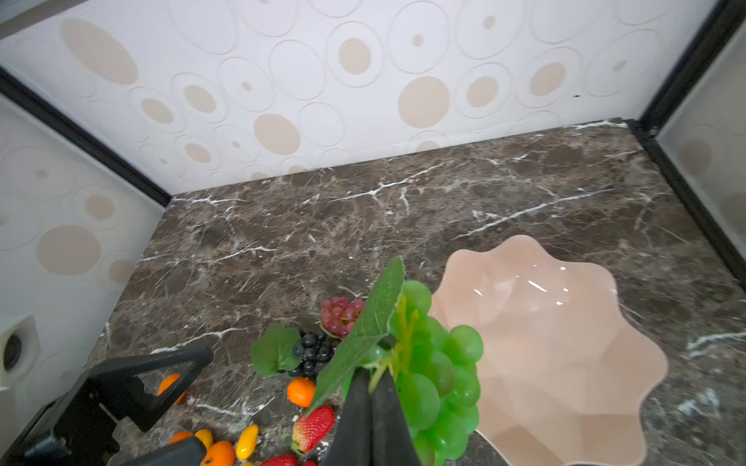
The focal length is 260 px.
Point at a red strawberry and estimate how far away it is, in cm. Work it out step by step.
Location: (312, 428)
Opposite edges: (302, 418), (322, 438)
Size in pixels = sqrt((322 - 302)^2 + (438 - 418)^2) = 28 px
Real size: about 3.7 cm
Depth = focal length * real size / size in pixels = 260 * 3.7 / 28 = 34.4 cm
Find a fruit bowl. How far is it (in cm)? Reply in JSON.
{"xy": [568, 369], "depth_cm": 32.4}
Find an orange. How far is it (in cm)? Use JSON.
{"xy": [301, 389], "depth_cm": 37.3}
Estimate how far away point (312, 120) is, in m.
0.573
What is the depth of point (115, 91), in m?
0.535
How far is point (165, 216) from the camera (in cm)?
71.9
